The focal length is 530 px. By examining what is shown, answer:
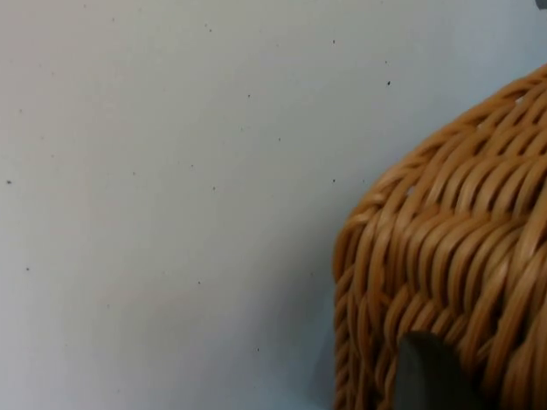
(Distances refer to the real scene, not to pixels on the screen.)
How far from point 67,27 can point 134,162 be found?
47mm

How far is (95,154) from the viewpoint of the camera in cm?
17.4

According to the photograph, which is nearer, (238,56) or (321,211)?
(238,56)

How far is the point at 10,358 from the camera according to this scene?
16.6 cm

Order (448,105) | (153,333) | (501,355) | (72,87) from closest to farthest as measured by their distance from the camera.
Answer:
(501,355) → (72,87) → (153,333) → (448,105)

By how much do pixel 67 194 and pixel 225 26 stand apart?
87 millimetres

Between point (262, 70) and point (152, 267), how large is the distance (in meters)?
0.093

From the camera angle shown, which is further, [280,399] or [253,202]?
[280,399]

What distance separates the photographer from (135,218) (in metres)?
0.190

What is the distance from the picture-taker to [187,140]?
0.201 meters

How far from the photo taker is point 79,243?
176 millimetres

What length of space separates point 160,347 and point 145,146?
0.262ft

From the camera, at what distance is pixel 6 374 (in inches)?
6.54

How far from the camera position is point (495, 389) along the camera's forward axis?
0.347 feet

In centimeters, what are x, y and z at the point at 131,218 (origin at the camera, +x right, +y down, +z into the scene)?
(-5.0, 0.5, 18.8)

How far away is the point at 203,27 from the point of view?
198 millimetres

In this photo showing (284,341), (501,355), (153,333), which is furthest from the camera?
(284,341)

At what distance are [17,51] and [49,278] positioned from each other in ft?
0.225

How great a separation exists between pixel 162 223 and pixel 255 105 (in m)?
0.064

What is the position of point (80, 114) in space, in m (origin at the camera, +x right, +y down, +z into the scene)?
(-0.060, -0.028, 0.169)

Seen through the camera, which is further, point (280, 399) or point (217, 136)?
point (280, 399)

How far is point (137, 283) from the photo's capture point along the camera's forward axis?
0.644 feet

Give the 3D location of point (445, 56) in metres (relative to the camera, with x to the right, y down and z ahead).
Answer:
(0.112, -0.097, 0.354)
